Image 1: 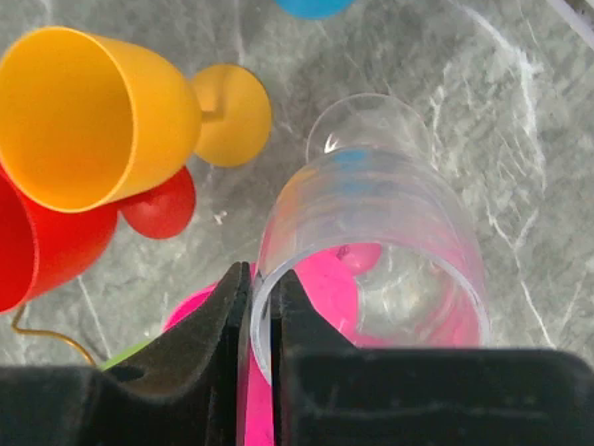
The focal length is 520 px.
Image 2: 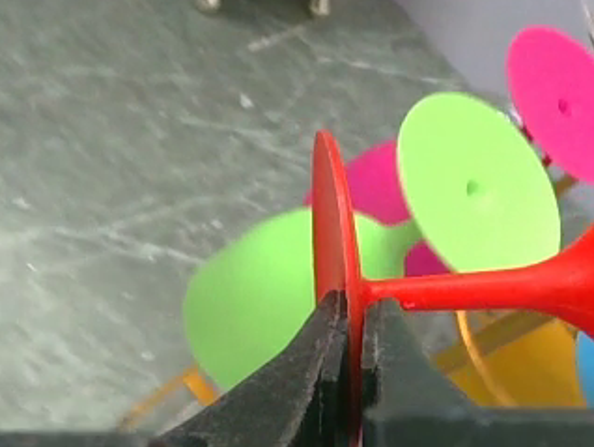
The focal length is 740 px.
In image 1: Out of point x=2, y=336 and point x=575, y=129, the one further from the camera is point x=2, y=336.
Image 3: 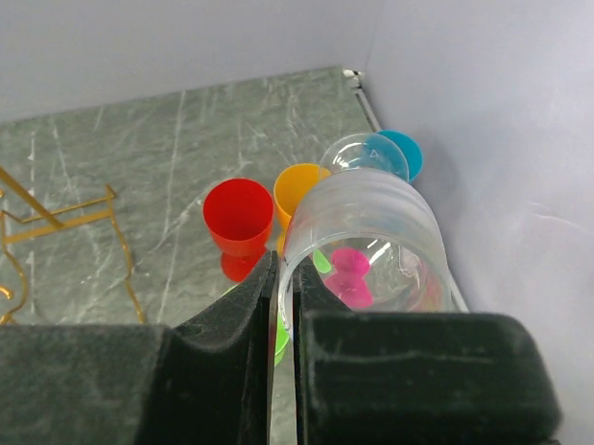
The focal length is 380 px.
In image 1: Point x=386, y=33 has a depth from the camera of 13 inches.
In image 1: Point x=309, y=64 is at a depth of 14 inches.
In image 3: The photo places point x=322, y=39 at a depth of 28 inches.
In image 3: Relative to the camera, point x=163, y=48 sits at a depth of 25 inches.
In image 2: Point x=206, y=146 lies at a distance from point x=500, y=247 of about 17 inches.
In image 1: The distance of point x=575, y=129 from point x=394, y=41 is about 5 inches.
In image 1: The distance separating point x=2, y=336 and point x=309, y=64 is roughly 16 inches.
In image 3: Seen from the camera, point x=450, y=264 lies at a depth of 25 inches.
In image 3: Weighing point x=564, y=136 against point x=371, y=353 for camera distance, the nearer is point x=371, y=353.
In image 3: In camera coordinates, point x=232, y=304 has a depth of 4 inches.
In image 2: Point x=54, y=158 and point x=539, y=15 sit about 19 inches from each other.
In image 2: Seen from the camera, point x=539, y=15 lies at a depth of 29 inches.
